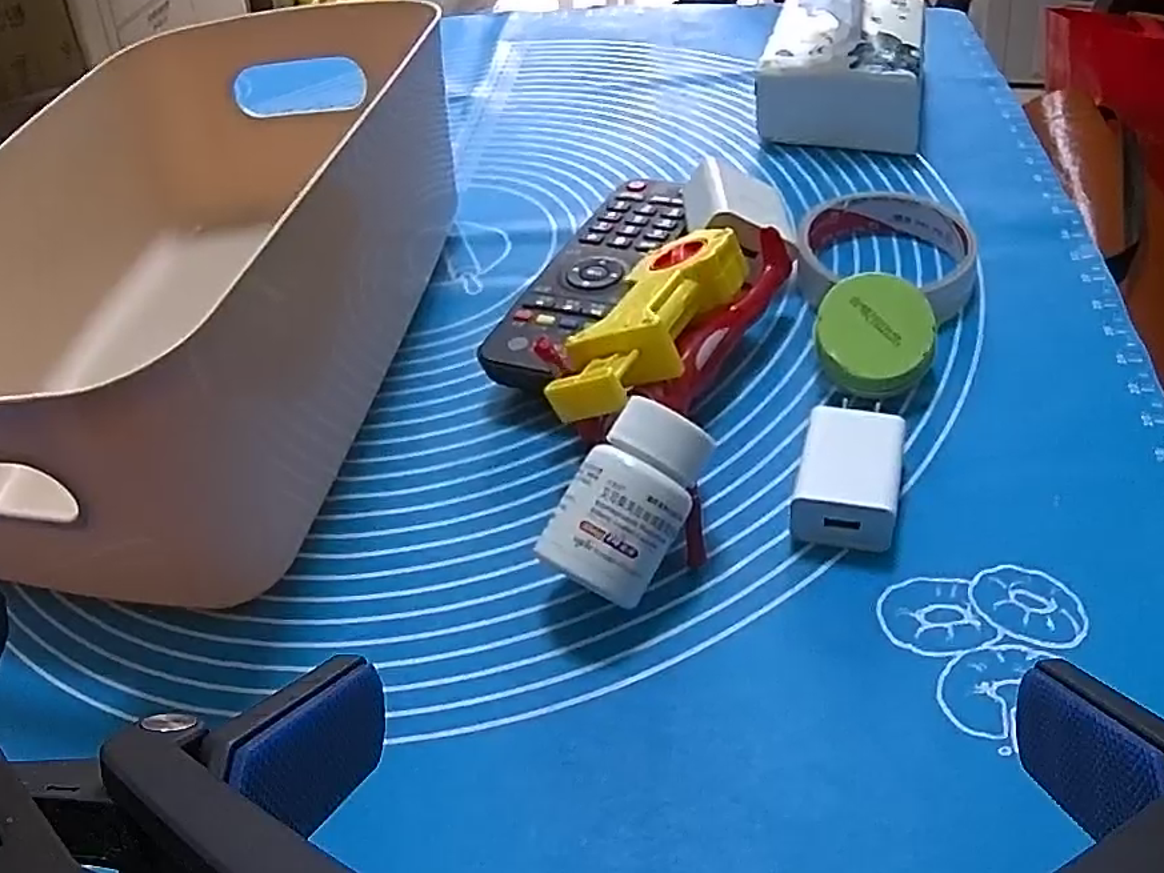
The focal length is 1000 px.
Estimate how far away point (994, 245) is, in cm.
47.7
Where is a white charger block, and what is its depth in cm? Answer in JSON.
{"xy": [850, 473], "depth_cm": 33.9}
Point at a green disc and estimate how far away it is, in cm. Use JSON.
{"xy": [871, 317], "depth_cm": 39.2}
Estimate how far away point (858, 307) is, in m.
0.394
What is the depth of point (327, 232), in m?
0.322
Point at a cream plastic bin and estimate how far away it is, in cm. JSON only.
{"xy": [227, 341], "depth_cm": 26.7}
